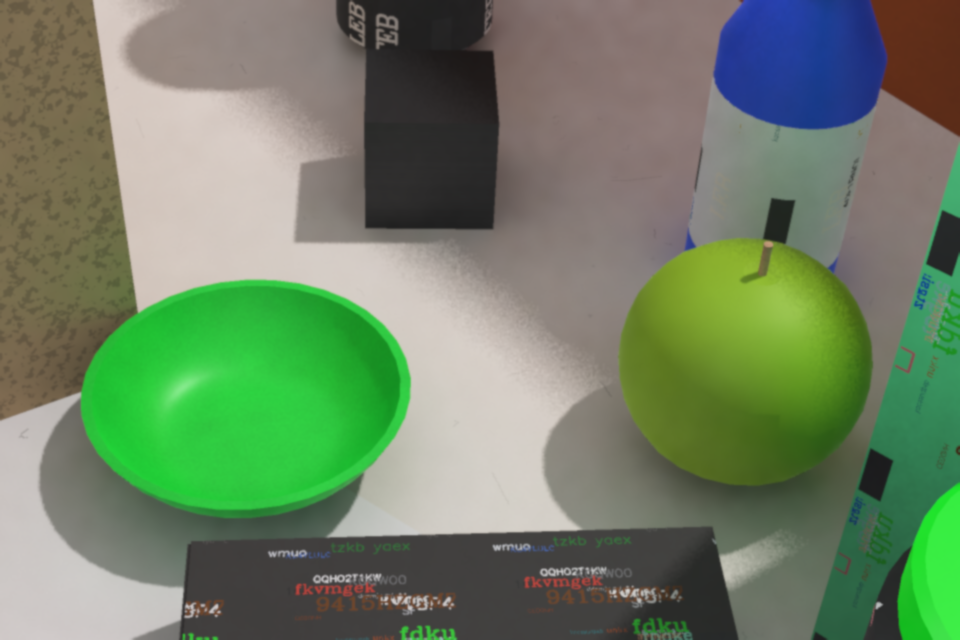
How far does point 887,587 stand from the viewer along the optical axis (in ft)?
0.965

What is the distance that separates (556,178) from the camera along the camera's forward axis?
55.9 cm

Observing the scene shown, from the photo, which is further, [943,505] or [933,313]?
[933,313]

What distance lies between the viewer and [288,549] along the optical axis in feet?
1.278

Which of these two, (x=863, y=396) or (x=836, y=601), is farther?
(x=863, y=396)

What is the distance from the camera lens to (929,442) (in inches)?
13.74

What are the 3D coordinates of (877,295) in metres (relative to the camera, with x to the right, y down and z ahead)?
(0.132, -0.008, 0.518)

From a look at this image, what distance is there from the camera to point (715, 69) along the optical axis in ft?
1.557

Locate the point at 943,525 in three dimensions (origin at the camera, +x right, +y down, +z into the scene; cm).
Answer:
(8.3, 3.7, 28.1)

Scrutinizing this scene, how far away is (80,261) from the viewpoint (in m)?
0.439

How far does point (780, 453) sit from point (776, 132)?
101 mm

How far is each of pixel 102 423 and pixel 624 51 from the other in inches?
11.20

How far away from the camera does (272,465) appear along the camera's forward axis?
44.4 cm

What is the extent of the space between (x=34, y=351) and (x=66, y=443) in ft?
0.093

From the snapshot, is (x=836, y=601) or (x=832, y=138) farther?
(x=832, y=138)

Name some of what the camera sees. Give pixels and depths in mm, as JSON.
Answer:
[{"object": "bowl", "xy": [246, 397], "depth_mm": 464}]

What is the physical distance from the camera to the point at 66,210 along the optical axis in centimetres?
42.6

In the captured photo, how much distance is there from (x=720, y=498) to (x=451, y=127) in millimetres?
150
